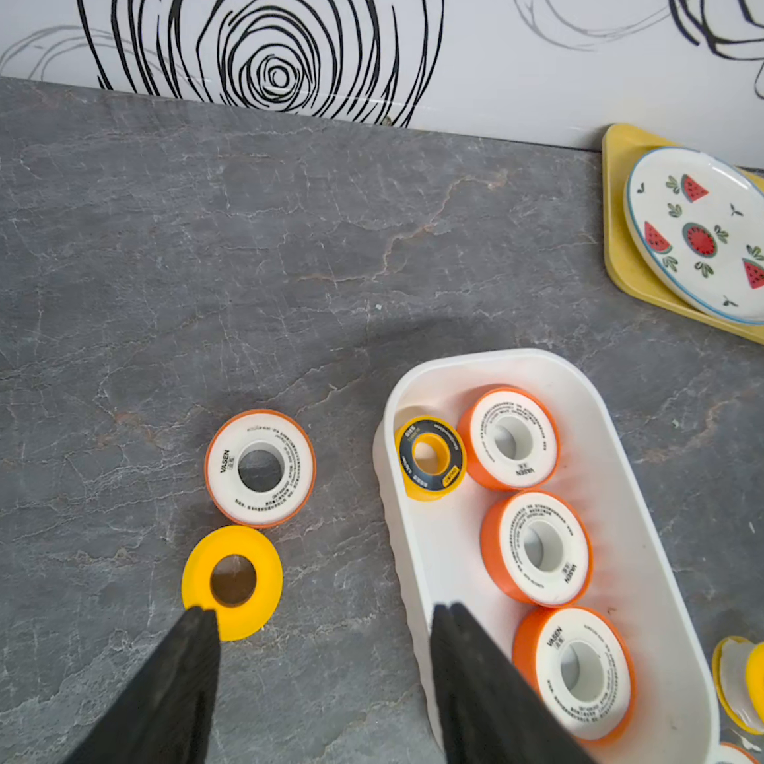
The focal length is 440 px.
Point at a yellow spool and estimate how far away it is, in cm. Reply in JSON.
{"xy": [237, 539], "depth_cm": 26.7}
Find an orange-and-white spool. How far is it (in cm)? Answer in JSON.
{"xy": [506, 415], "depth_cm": 33.2}
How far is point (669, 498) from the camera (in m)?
0.366
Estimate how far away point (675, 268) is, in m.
0.444
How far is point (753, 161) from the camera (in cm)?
56.7
